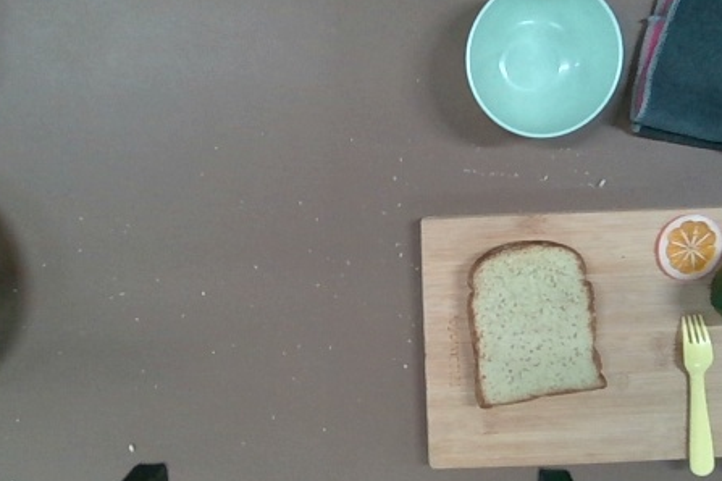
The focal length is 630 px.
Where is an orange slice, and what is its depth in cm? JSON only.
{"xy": [692, 244], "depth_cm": 53.9}
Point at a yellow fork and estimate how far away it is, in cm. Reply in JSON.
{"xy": [698, 354], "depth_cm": 55.2}
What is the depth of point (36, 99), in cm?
53.7
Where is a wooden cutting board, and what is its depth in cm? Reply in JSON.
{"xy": [627, 422], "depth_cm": 57.9}
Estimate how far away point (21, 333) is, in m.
0.58
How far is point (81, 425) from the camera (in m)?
0.60
